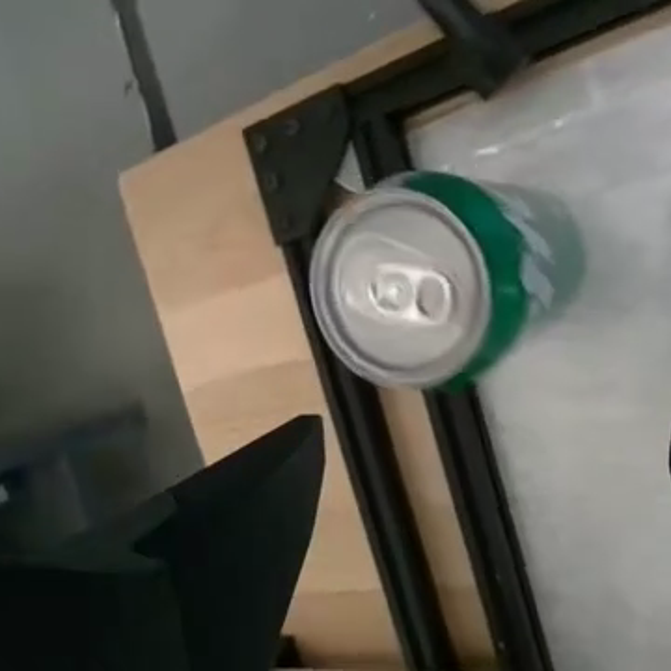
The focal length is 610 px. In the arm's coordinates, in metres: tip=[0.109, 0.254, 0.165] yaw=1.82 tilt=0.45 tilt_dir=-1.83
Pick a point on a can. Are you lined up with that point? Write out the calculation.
Can: at (437, 260)
Spot straight below the gripper: (601, 334)
Gap right in the image ≈ -0.031 m
Gap up in the image ≈ 0.034 m
Image right, in the arm's axes = (cos(yaw), sin(yaw)) = (cos(1.82), sin(1.82)) = (-0.247, 0.969)
Image up, in the arm's axes = (-sin(yaw), cos(yaw)) = (-0.969, -0.247)
Move = gap right × image right + gap up × image up = -0.031 × (-0.247, 0.969) + 0.034 × (-0.969, -0.247) = (-0.025, -0.038) m
Target = tip + move = (0.109, 0.254) + (-0.025, -0.038) = (0.084, 0.216) m
Distance to move = √((-0.025)² + (-0.038)²) = 0.045 m
Lined up (within 0.02 m)? 0.045 ≥ 0.02, so no
